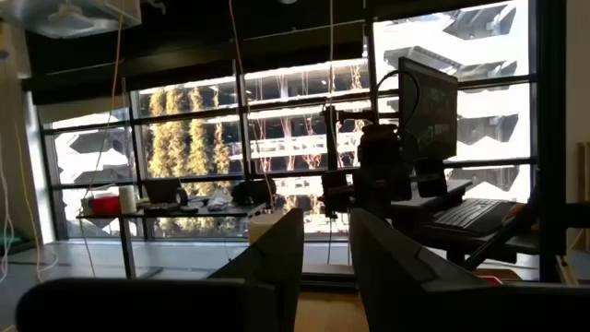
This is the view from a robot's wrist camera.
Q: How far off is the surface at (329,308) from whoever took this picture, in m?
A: 0.697 m
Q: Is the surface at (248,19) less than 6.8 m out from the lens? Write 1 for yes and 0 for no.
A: 1
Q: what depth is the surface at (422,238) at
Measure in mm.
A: 992 mm
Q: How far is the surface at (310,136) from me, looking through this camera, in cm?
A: 324.4 cm
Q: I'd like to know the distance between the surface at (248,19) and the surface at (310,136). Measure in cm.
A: 138.0 cm
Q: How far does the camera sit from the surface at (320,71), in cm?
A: 308.7 cm
